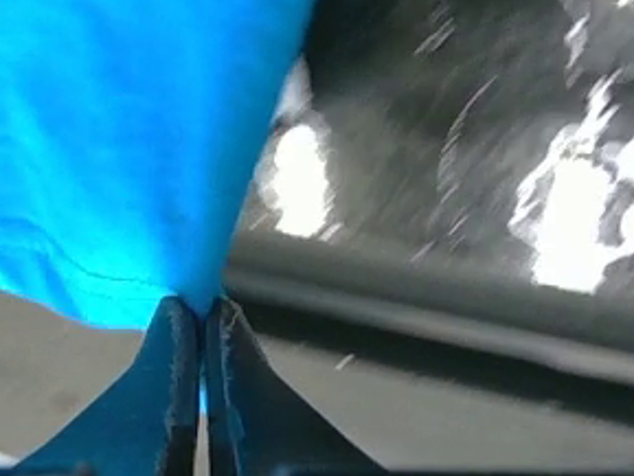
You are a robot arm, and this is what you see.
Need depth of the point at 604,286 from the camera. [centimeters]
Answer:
18.0
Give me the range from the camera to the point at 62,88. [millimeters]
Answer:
168
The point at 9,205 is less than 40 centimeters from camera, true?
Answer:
yes
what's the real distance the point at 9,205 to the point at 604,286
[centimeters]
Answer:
12.7
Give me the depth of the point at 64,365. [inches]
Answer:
10.6
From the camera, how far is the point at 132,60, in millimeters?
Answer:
160
